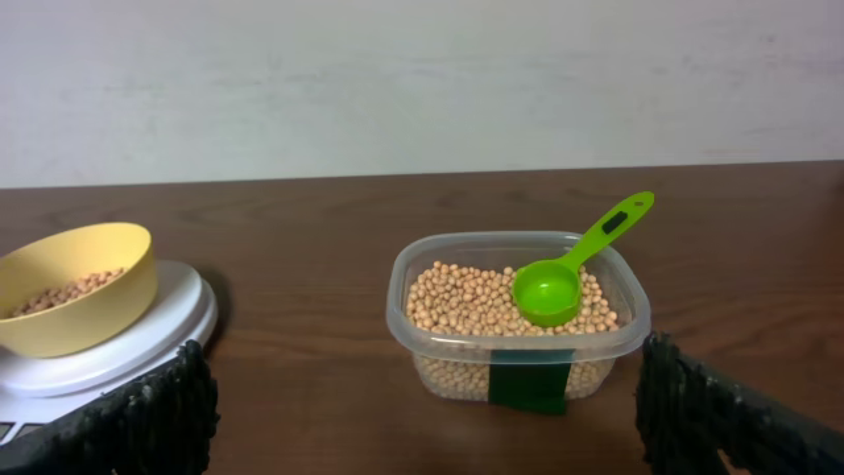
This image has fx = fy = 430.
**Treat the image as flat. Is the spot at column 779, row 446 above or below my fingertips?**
below

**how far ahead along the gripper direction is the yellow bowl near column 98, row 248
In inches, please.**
9 in

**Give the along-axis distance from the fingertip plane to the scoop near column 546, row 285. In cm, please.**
18 cm

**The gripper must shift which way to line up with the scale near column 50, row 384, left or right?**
left

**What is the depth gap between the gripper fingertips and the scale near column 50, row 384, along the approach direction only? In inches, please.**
5 in

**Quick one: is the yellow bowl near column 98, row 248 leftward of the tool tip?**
yes

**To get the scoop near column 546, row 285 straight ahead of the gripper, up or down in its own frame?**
down

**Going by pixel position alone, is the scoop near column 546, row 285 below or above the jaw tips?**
above

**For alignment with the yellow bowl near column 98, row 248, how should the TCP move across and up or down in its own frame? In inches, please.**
10 in to the left and 3 in down

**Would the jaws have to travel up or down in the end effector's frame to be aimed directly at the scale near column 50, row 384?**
down

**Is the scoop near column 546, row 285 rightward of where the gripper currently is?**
yes

